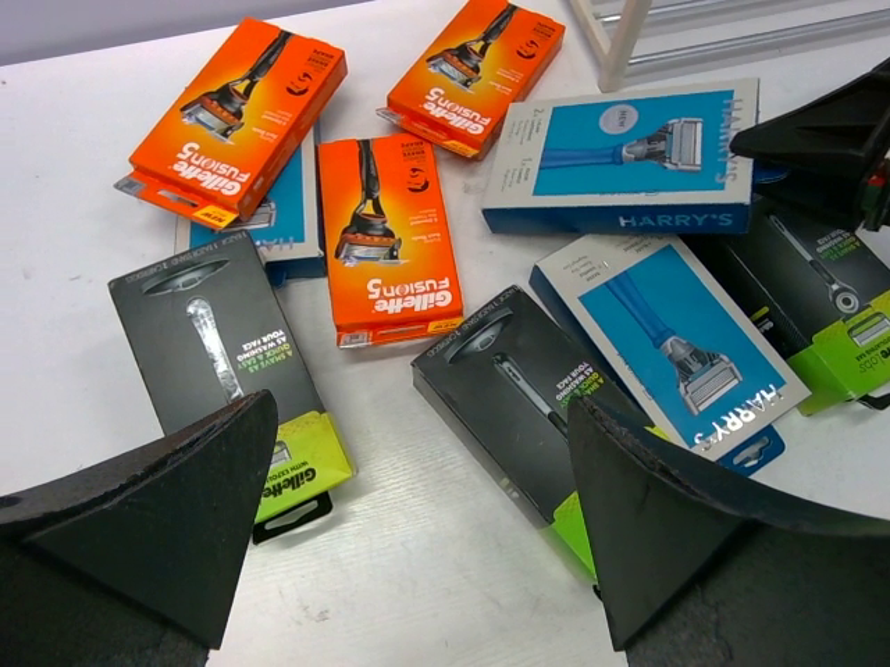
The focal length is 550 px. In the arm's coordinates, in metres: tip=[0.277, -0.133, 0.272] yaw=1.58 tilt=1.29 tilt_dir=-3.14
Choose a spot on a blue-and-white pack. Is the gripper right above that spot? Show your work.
Blue-and-white pack: at (629, 160)
Spot straight below the gripper: (429, 508)
Error right in the picture: about 0.147 m
Error up in the picture: about 0.248 m
Picture right, in the arm's axes = (cos(yaw), sin(yaw)) = (cos(1.58), sin(1.58)) = (-0.009, 1.000)
Picture up, in the arm's axes = (-sin(yaw), cos(yaw)) = (-1.000, -0.009)
Move = error right * picture right + error up * picture up = 0.147 * (-0.009, 1.000) + 0.248 * (-1.000, -0.009) = (-0.249, 0.145) m
New position = tip + move = (0.277, -0.133) + (-0.249, 0.145) = (0.028, 0.012) m
Distance to move = sqrt((-0.249)^2 + 0.145^2) = 0.288 m
Lined up (within 0.02 m)? 0.288 >= 0.02, so no
